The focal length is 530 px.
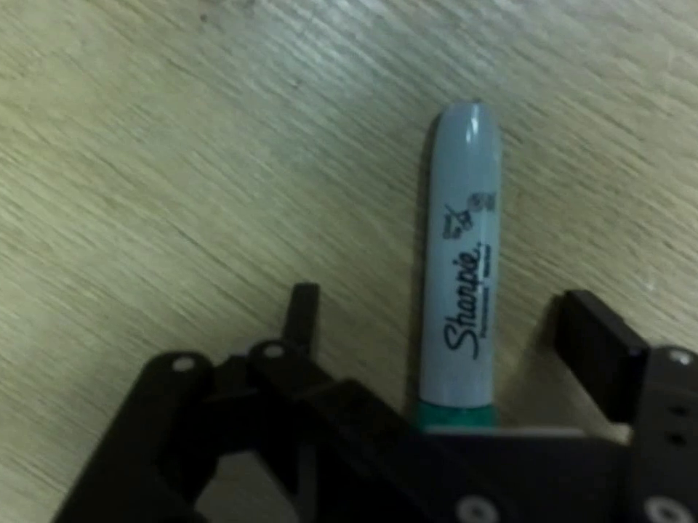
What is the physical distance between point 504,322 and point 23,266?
15.0 cm

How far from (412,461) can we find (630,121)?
0.441 feet

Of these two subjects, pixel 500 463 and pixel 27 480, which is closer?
pixel 500 463

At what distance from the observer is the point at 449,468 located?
7.7cm

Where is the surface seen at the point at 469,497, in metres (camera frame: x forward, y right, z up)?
(0.072, 0.016, -0.031)

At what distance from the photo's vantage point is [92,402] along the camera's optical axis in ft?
0.546

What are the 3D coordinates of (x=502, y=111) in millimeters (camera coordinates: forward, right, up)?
(162, 46, 45)

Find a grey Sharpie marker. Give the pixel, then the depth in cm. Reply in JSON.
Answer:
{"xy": [461, 253], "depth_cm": 15.2}

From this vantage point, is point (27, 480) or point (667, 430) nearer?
point (667, 430)

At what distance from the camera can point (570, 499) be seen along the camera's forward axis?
83 mm

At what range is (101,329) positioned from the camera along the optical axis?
0.164m

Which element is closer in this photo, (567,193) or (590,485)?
(590,485)

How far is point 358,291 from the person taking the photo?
16.6 cm

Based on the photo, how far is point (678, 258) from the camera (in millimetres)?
168

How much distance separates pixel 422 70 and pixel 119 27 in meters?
0.091

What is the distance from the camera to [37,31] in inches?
6.13

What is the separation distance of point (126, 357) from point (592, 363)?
13.7 centimetres

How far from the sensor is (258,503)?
0.565 ft

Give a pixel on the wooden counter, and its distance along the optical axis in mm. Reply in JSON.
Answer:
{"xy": [79, 181], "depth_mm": 160}
